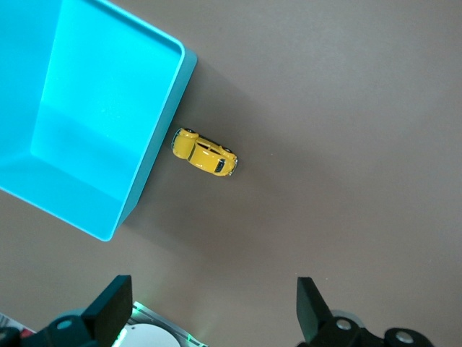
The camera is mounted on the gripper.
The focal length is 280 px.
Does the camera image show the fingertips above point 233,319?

Yes.

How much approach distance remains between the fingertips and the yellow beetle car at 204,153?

About 0.285 metres, forward only.

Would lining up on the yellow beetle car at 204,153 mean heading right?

no

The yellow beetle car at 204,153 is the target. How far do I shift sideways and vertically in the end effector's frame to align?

Move 0.035 metres left and 0.074 metres up.

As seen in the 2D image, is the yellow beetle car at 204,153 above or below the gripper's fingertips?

The yellow beetle car at 204,153 appears above the gripper's fingertips in the 2D image.

